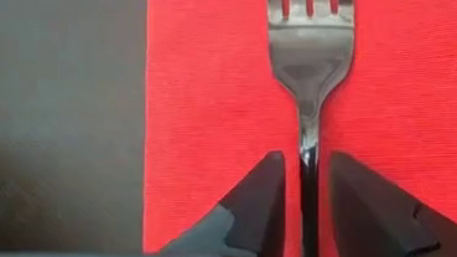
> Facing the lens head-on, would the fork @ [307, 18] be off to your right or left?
Left
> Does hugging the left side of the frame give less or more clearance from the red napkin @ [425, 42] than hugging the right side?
More
